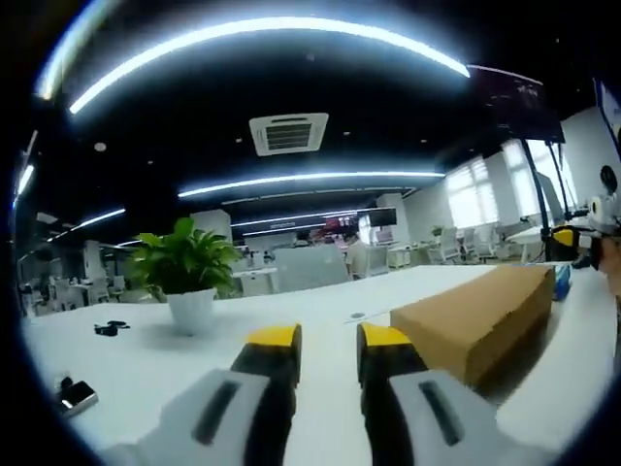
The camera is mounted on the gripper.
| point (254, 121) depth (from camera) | 79.4 in. |
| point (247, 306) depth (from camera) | 33.1 in. |
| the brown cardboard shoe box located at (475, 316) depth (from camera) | 6.6 in. |
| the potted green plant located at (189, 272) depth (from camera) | 17.2 in. |
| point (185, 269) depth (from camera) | 16.8 in. |
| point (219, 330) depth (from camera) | 19.7 in. |
